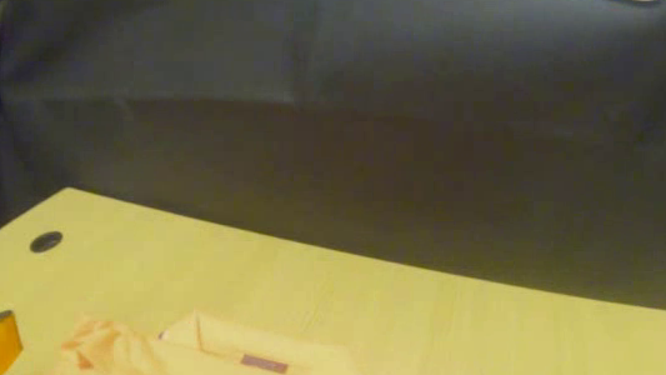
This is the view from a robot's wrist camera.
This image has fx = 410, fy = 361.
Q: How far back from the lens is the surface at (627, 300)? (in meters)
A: 0.343 meters
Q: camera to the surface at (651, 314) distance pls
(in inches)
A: 12.2 inches
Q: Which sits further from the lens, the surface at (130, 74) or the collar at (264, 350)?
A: the surface at (130, 74)
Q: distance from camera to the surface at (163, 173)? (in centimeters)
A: 49.9 centimeters
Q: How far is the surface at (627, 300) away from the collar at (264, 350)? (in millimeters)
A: 392 millimeters
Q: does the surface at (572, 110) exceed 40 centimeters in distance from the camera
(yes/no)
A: no
